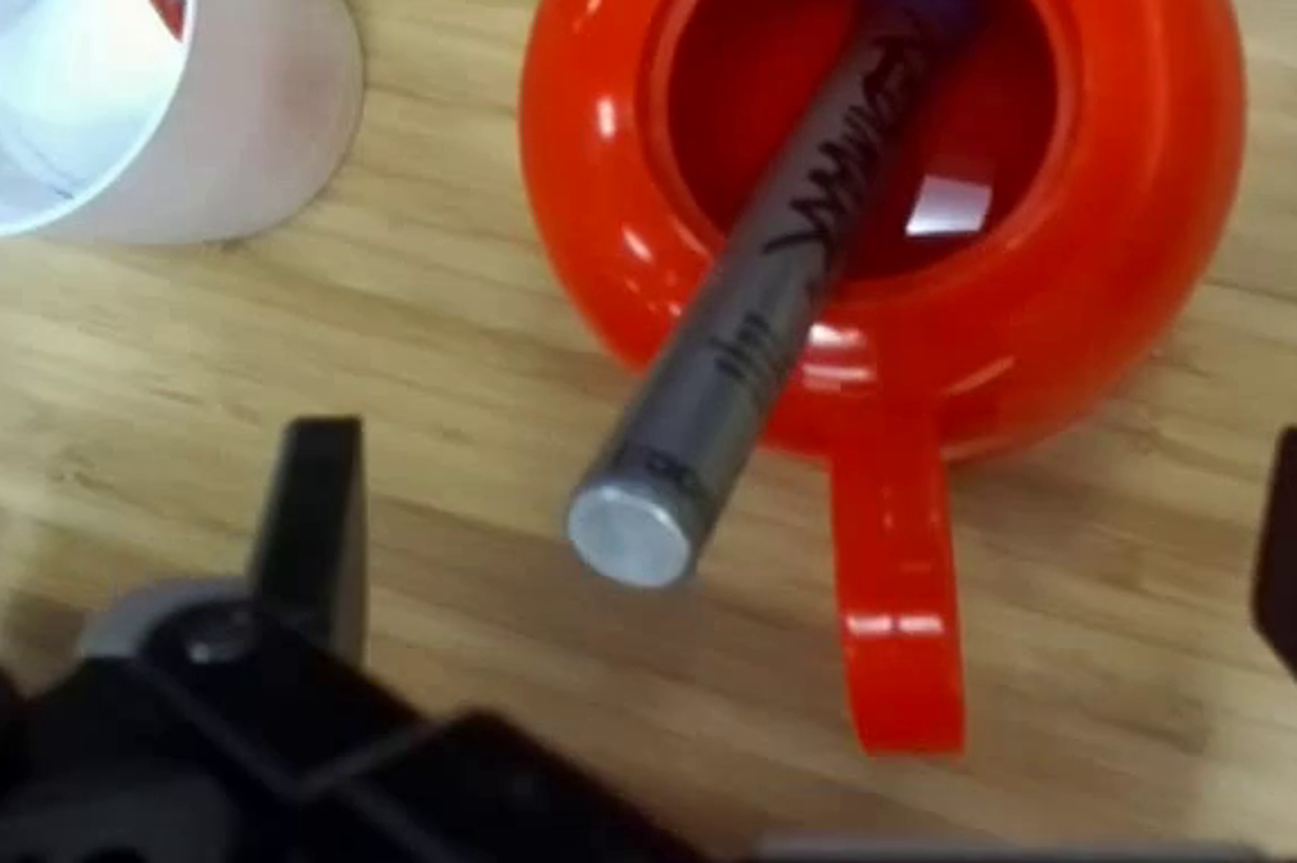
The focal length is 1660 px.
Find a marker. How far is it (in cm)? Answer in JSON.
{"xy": [660, 480], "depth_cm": 16.7}
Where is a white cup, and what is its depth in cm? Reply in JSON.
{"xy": [7, 102], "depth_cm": 29.2}
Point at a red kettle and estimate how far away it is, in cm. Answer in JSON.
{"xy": [1051, 204], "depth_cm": 21.2}
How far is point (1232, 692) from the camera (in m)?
0.278
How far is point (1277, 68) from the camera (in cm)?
28.0
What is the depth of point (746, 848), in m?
0.299
